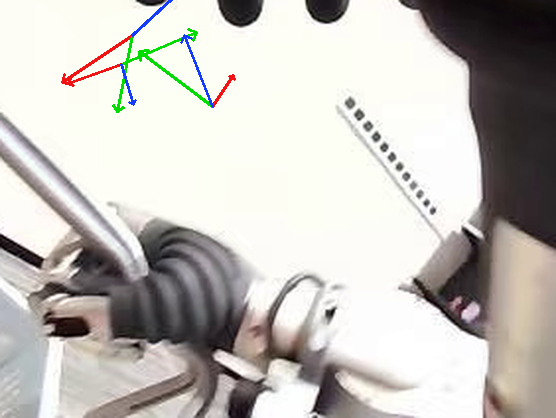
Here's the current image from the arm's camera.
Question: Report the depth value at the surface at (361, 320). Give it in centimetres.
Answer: ~27.7 cm

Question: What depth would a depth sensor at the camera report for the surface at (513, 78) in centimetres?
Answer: ~7.4 cm

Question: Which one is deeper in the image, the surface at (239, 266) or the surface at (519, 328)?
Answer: The surface at (239, 266)

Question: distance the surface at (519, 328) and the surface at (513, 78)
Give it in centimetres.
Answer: ~6.5 cm

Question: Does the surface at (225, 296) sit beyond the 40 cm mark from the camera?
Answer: Nope

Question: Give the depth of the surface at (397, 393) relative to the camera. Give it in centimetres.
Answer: ~26.6 cm

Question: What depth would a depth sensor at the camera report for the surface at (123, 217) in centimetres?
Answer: ~27.7 cm

